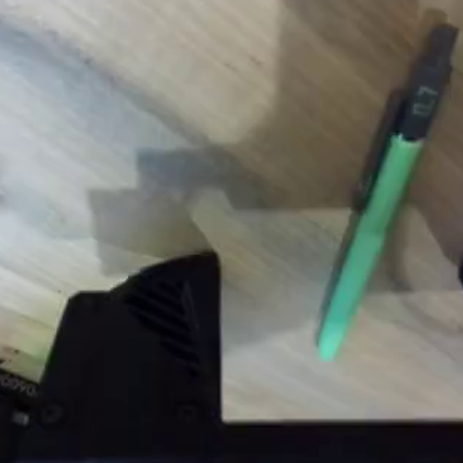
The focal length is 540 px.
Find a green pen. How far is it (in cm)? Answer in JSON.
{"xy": [380, 212], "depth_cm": 18.7}
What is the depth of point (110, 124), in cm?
17.0
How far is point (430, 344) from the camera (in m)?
0.24
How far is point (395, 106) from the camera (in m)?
0.17
